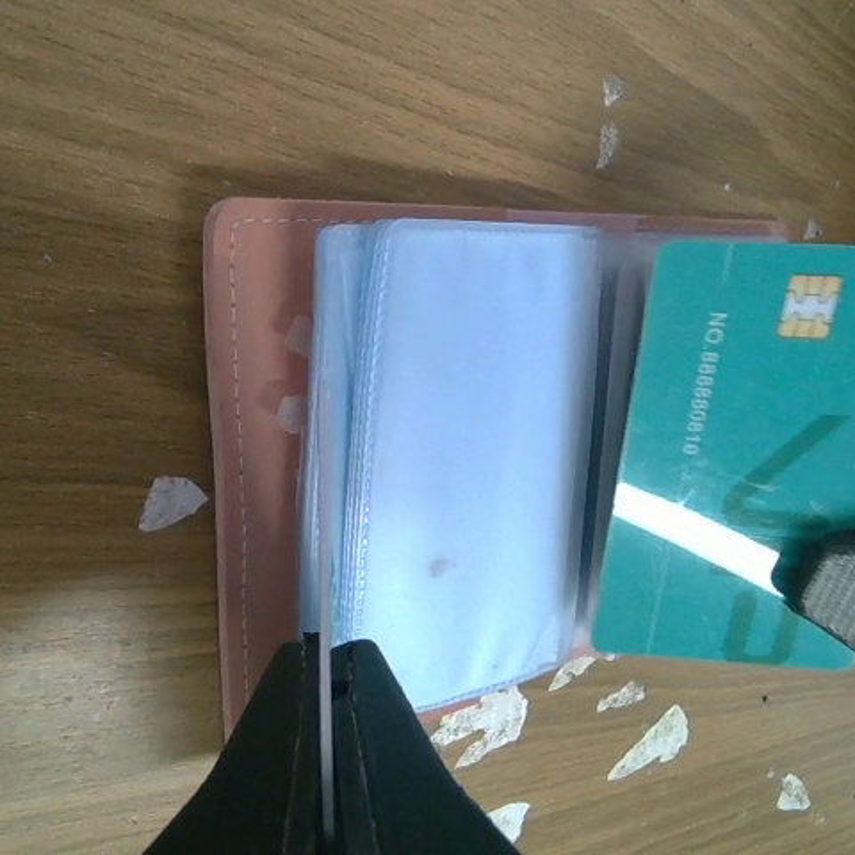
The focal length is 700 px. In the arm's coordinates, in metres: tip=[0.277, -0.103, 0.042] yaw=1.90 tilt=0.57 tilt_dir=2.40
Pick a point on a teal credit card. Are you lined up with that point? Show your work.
Teal credit card: at (761, 449)
Going straight down, the gripper lands at: (242, 602)
Error right in the picture ≈ 0.090 m
Error up in the picture ≈ 0.023 m
Picture right, in the arm's axes = (cos(yaw), sin(yaw)) = (cos(1.90), sin(1.90)) = (-0.323, 0.946)
Picture up, in the arm's axes = (-sin(yaw), cos(yaw)) = (-0.946, -0.323)
Move = error right × picture right + error up × picture up = 0.090 × (-0.323, 0.946) + 0.023 × (-0.946, -0.323) = (-0.051, 0.078) m
Goal = tip + move = (0.277, -0.103) + (-0.051, 0.078) = (0.226, -0.025) m
Distance to move = √((-0.051)² + 0.078²) = 0.093 m
Lined up (within 0.02 m)? 0.093 ≥ 0.02, so no
